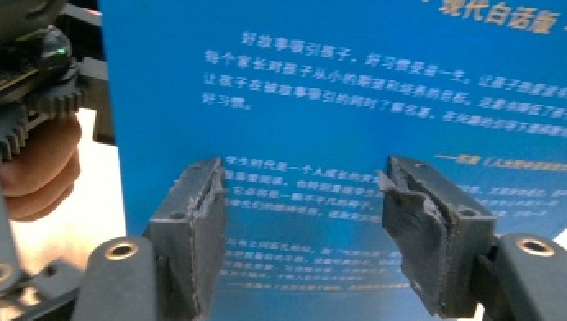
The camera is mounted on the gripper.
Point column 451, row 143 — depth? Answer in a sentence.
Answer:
The distance from the camera to point column 451, row 143 is 10.0 centimetres.
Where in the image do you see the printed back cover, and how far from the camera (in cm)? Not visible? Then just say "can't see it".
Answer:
column 385, row 67, 9.5 centimetres
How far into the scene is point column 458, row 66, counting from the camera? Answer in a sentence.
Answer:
Point column 458, row 66 has a depth from the camera of 9.6 centimetres.
